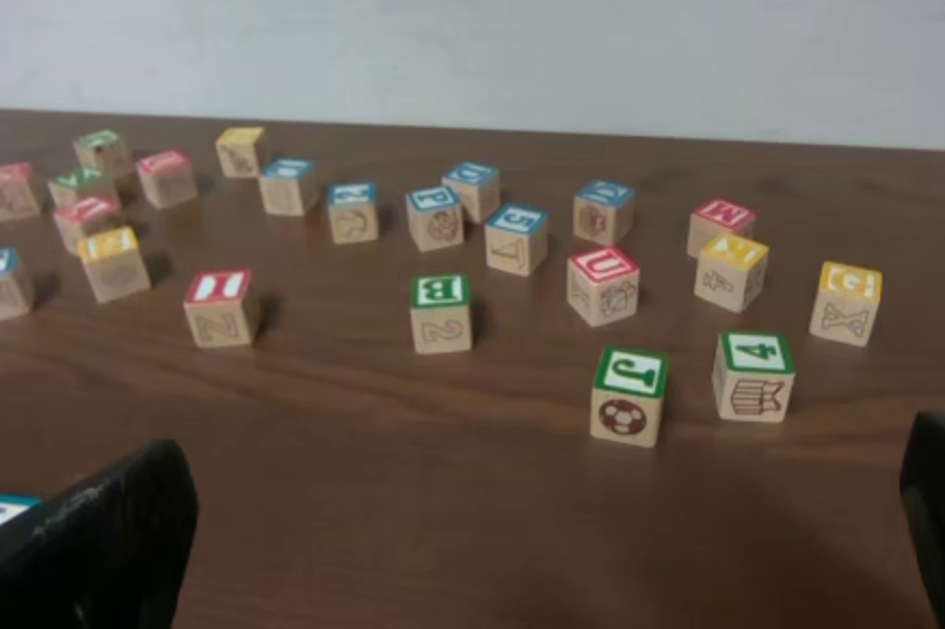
To line up with the yellow-topped cube at pixel (850, 284), the gripper must shift right.
Depth-wise, along the approach, the yellow-topped cube at pixel (850, 284) lies in front of the fingers by 0.26 meters.
